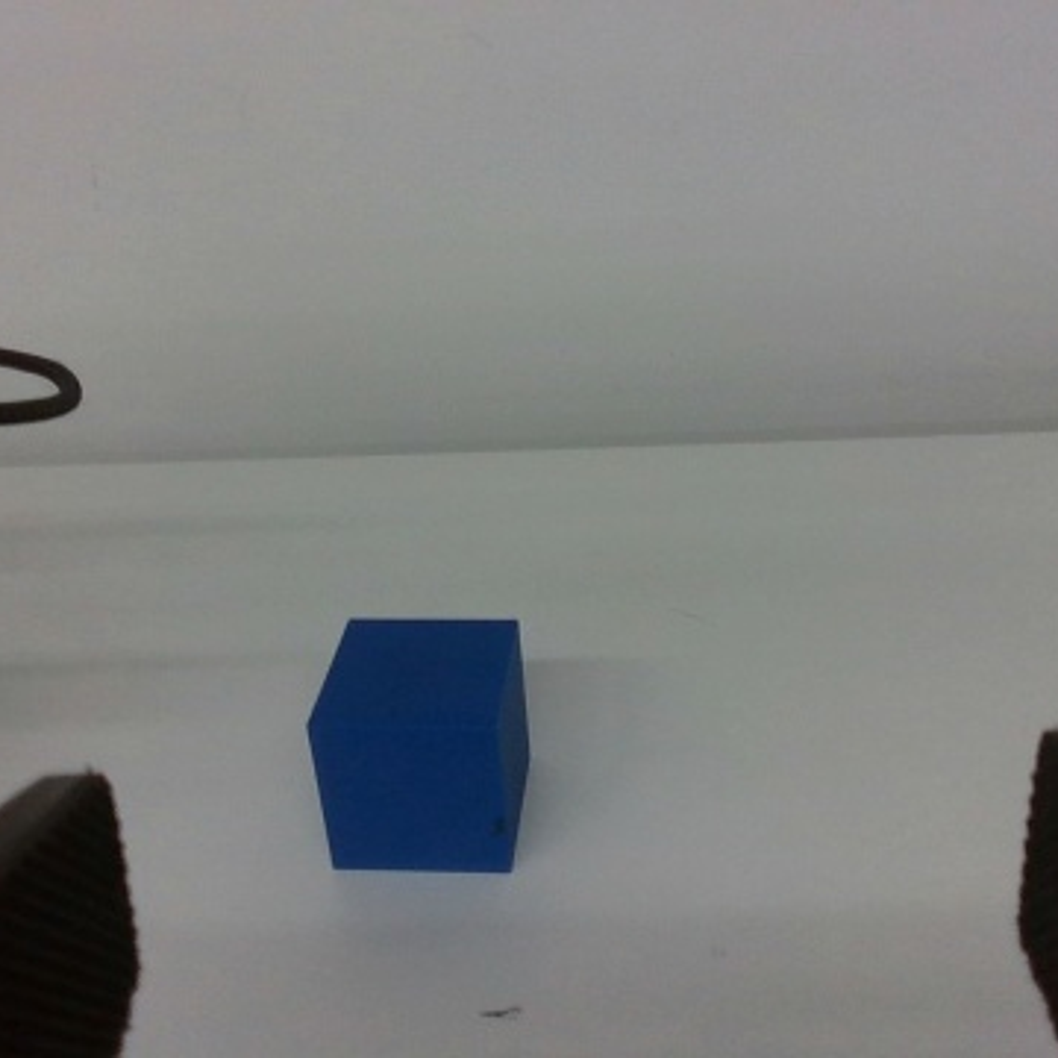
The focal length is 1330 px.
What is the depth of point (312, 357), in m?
0.644
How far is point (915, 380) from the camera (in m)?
0.643
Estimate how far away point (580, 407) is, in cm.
65.5
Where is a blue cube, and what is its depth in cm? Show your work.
Location: (421, 745)
Opposite edges: (418, 621), (418, 871)
Size in pixels = 871 - 621 = 250 px
Actual size ~ 6.7 cm
Distance = focal length * actual size / size in pixels = 1330 * 6.7 / 250 = 35.6 cm
